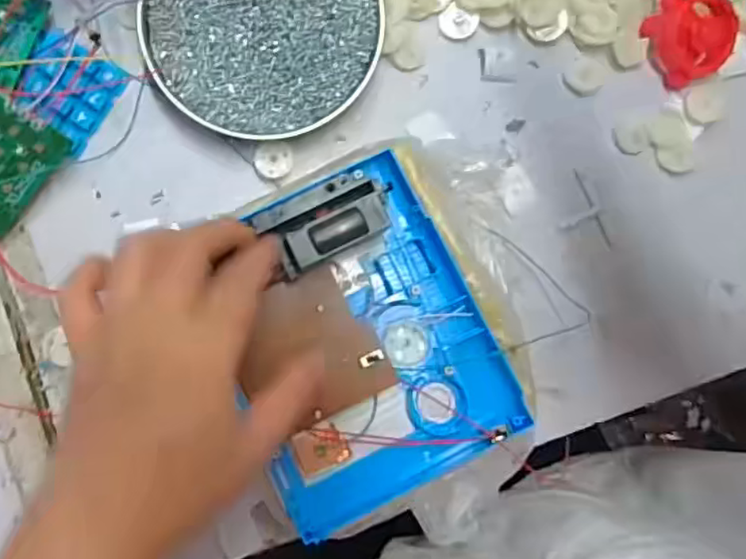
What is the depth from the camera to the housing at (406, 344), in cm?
32.2
